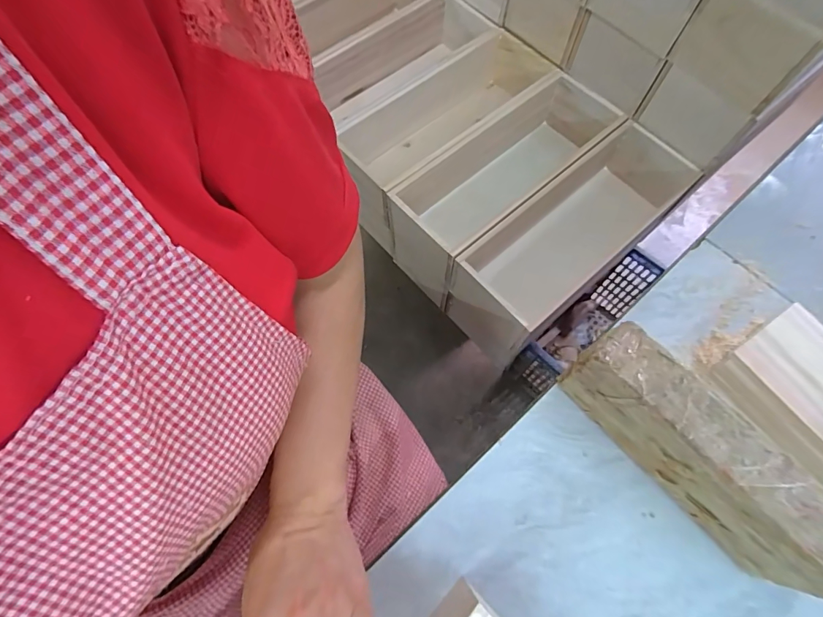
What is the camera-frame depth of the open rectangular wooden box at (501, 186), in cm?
64.4
